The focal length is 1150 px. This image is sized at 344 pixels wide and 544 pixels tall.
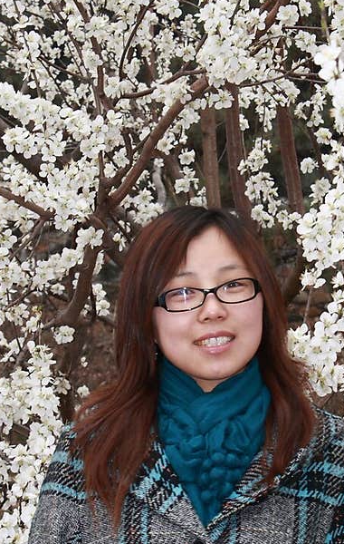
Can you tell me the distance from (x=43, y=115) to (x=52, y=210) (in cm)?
30

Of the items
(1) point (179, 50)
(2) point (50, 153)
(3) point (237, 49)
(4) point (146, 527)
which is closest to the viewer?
(4) point (146, 527)

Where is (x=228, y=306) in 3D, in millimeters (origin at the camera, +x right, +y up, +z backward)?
(100, -60, -2021)

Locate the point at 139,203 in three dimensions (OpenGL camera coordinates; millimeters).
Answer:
(-128, 271, -4641)

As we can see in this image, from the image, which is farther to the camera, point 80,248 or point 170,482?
point 80,248

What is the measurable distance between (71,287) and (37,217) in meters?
0.79

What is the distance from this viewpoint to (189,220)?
82.0 inches

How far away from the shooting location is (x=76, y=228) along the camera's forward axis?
13.4 ft

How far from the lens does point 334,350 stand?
2.55 m

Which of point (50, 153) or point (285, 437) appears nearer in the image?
point (285, 437)

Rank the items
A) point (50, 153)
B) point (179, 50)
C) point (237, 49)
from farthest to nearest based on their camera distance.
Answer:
point (179, 50)
point (50, 153)
point (237, 49)

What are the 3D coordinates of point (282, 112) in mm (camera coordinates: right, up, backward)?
(415, 591, -4356)

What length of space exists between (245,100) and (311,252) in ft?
5.10

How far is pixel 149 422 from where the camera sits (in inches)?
80.5

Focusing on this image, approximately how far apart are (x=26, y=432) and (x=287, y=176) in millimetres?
1382

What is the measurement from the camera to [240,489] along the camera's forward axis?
1.97 metres

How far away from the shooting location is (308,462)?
6.60 feet

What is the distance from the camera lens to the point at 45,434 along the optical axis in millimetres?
2948

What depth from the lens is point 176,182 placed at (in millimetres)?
4575

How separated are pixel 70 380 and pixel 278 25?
1549 mm

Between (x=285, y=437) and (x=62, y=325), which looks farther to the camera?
(x=62, y=325)

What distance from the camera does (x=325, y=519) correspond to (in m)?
2.01

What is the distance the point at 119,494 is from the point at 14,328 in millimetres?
2989
